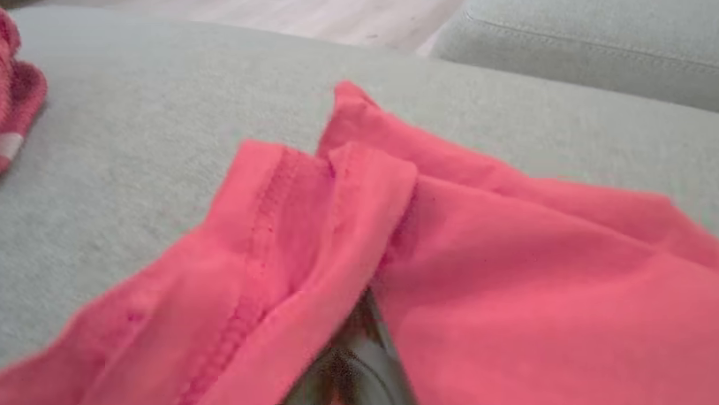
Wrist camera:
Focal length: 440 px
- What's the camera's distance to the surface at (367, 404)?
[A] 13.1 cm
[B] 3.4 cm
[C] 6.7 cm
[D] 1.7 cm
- C
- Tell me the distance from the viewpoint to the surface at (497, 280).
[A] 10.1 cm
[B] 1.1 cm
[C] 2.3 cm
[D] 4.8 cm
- A
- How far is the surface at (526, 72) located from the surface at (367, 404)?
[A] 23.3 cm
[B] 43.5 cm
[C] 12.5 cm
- B
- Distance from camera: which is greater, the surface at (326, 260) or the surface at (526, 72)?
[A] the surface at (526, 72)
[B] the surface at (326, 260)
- A
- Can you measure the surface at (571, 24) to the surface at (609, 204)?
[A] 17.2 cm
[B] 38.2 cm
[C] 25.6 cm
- B
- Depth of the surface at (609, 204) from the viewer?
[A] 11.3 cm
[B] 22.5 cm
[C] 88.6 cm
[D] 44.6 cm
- A
